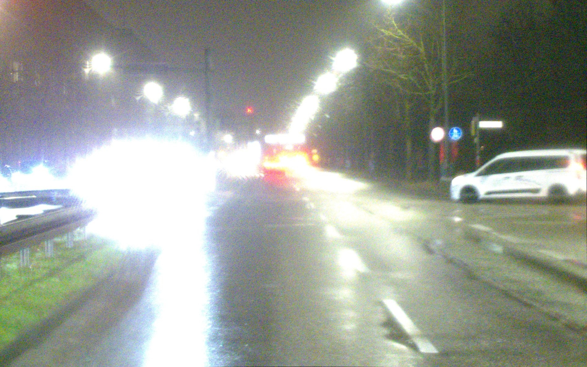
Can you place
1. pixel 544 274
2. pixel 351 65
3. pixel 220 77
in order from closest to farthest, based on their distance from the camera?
pixel 544 274 < pixel 220 77 < pixel 351 65

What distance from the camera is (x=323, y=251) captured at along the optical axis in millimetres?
17591

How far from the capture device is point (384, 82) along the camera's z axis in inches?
2263

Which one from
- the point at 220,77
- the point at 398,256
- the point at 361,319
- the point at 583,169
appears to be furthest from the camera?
the point at 220,77

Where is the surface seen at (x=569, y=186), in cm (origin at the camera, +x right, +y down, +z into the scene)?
(892, 21, 3359)

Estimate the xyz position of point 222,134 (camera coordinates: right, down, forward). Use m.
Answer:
(-2.79, -1.80, 42.22)

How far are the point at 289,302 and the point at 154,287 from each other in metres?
1.96

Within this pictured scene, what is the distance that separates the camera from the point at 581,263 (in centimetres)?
1548

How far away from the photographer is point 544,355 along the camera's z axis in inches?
332

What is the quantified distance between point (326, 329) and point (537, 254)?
27.6ft

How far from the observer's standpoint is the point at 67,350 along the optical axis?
856 cm

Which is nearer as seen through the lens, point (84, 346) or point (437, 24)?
point (84, 346)

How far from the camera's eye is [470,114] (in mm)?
52592

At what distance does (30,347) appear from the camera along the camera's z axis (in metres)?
8.39

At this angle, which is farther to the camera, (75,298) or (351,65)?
(351,65)

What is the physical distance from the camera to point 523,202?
34531mm

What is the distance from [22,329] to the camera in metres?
8.58

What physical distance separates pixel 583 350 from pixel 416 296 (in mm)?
3462

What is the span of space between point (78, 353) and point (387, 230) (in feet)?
46.2

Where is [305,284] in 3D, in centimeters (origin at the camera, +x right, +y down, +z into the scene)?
(18, 132, 1334)

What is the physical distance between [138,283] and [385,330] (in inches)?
176

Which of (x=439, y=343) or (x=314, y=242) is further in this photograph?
(x=314, y=242)

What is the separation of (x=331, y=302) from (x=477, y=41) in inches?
1919
